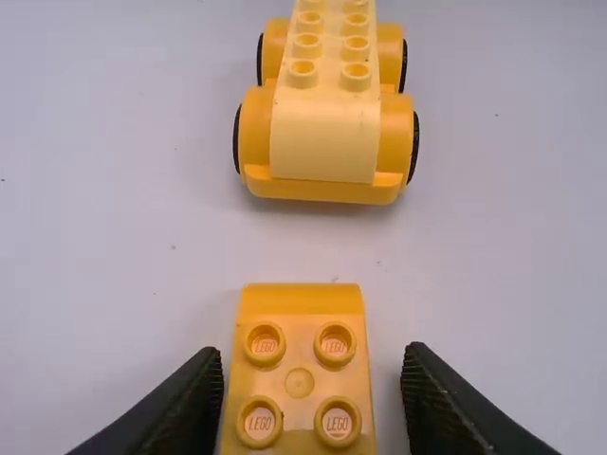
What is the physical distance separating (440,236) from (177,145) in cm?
10.9

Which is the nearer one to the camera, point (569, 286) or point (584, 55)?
point (569, 286)

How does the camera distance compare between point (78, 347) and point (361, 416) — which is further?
point (78, 347)

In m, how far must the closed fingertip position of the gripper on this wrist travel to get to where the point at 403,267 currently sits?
0.046

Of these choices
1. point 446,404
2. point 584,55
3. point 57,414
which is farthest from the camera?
point 584,55

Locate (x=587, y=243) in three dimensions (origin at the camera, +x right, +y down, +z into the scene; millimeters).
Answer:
(96, 4, 128)

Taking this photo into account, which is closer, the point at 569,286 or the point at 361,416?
the point at 361,416

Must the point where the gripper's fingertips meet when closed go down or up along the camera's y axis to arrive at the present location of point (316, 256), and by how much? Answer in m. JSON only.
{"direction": "up", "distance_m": 0.026}

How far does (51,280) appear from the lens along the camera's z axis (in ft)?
0.384

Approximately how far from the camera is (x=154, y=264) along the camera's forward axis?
121 millimetres

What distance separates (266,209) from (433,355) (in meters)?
0.077

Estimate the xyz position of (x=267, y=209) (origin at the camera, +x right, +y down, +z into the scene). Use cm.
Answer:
(-1.6, -0.8, 13.4)

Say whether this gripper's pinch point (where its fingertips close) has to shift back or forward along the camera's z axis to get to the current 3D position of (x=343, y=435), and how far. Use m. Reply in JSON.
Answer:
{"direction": "back", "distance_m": 0.019}

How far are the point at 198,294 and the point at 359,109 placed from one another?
0.074 metres

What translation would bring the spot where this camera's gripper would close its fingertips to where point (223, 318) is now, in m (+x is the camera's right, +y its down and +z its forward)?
(-0.027, -0.008, 0.016)

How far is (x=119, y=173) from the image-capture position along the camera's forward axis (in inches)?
5.63

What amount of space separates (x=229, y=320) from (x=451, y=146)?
0.113 m

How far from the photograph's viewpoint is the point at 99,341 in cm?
10.6

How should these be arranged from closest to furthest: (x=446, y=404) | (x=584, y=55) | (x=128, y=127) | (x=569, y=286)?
1. (x=446, y=404)
2. (x=569, y=286)
3. (x=128, y=127)
4. (x=584, y=55)

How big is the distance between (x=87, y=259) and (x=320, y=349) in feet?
0.287

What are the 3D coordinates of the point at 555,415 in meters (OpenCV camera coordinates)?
(0.064, 0.049, 0.097)

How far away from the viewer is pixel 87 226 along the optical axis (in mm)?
129

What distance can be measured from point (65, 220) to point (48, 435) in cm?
7.0

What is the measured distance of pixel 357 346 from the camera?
0.282ft

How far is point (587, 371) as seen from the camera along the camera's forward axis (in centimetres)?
10.4

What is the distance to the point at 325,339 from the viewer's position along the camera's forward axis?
87 millimetres

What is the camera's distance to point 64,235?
127mm
